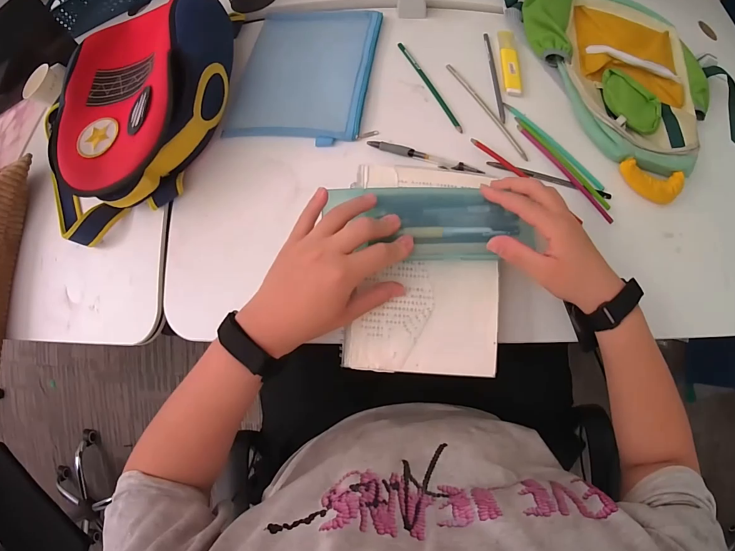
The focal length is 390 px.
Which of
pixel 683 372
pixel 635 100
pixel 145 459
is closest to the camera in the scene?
pixel 145 459

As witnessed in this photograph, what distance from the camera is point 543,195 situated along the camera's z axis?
0.34 meters

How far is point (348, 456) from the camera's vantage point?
13.39 inches

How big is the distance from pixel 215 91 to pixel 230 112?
0.06m

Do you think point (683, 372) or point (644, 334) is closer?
point (644, 334)

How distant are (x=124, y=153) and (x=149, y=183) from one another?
53mm

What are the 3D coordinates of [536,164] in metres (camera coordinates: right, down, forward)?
(0.209, -0.142, 0.434)

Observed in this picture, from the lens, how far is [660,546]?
0.16m

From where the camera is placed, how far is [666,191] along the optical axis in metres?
0.40

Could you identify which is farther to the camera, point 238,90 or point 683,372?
point 683,372

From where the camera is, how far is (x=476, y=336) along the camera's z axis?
0.36 metres

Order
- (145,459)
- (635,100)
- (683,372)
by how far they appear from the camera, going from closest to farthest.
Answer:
(145,459), (635,100), (683,372)

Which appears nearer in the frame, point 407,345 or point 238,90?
point 407,345

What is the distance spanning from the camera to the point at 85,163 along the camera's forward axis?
389mm

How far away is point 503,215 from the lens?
1.207 ft

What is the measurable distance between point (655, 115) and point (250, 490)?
776mm

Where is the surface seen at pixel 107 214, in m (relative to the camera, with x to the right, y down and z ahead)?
(-0.353, -0.093, 0.435)

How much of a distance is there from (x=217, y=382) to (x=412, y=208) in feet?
0.81

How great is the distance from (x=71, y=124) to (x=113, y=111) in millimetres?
71

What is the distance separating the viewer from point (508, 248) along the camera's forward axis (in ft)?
1.12

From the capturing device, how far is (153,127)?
36.4cm

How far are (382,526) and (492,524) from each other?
83 mm

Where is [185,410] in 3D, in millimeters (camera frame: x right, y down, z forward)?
(-168, 119, 308)
